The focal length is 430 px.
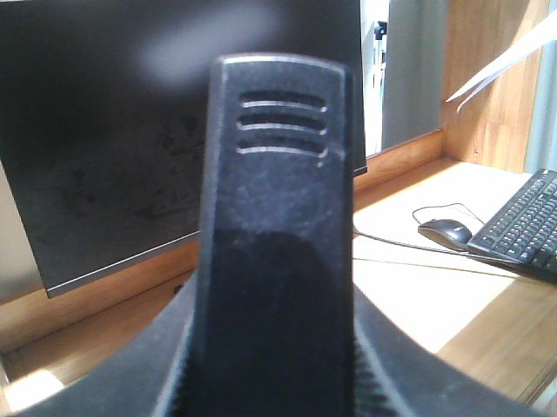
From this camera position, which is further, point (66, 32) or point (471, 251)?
point (471, 251)

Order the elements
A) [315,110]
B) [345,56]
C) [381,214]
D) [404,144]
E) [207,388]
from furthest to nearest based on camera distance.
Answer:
[404,144] → [381,214] → [345,56] → [315,110] → [207,388]

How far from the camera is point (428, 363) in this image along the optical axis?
69 millimetres

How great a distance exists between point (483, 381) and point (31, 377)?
0.563 meters

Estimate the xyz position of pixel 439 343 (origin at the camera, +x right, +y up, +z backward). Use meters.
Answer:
(0.215, -0.195, -0.546)

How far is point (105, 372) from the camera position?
0.213 ft

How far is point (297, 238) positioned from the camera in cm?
8.1

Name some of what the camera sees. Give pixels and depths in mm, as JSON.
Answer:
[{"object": "keyboard", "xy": [522, 229], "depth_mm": 740}]

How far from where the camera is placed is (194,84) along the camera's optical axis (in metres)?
0.543

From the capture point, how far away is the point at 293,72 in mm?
90

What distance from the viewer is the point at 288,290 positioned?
0.258 feet

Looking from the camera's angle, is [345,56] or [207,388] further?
[345,56]

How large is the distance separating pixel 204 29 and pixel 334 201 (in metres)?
0.500

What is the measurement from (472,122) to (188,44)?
2.718 feet

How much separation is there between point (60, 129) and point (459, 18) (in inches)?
38.44

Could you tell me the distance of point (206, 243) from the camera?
0.083 metres

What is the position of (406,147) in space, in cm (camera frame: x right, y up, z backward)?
(33.3, 10.2, -104.2)

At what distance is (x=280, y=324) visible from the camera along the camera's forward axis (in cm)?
7.6
